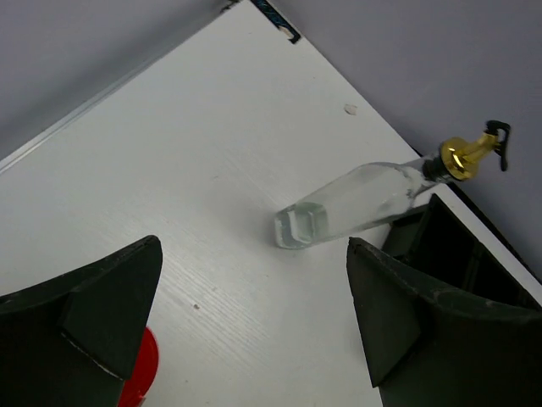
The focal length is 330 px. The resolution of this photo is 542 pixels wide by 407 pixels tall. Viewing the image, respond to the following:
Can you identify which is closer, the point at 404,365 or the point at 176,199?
the point at 404,365

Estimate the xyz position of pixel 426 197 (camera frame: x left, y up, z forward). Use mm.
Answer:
(-310, 18, 635)

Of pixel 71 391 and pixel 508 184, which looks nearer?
pixel 71 391

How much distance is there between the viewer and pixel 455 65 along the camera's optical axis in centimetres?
54.3

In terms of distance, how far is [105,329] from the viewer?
0.10m

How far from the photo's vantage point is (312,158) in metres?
0.54

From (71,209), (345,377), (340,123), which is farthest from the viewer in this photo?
(340,123)

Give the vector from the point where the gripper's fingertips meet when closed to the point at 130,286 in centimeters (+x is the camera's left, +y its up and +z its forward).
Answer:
(4.1, -1.1, -3.5)

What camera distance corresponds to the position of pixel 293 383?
1.366 feet

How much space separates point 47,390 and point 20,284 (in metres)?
0.32

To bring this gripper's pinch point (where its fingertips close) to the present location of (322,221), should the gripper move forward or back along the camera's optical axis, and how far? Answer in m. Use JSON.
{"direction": "forward", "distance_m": 0.226}

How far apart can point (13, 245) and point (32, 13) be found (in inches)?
8.59

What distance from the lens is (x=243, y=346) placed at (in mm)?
402

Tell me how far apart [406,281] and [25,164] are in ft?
1.32

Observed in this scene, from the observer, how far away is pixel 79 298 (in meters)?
0.08

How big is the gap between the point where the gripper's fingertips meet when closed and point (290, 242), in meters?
0.30

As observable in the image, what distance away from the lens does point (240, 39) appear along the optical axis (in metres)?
0.54

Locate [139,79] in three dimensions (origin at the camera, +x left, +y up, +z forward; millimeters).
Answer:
(168, 170, 443)

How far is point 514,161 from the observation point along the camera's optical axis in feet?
2.02

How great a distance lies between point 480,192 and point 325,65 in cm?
42.6

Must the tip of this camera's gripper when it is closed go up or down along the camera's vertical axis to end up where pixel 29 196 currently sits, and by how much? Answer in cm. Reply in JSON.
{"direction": "up", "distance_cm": 2.8}

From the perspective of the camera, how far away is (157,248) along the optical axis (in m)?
0.14

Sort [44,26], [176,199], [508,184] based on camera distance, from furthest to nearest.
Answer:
1. [508,184]
2. [176,199]
3. [44,26]

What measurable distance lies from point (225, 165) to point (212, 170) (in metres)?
0.02

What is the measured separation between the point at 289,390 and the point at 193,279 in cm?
18.3

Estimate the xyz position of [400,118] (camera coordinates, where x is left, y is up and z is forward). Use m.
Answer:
(-0.270, 0.176, 0.659)

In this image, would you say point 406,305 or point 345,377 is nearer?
point 406,305
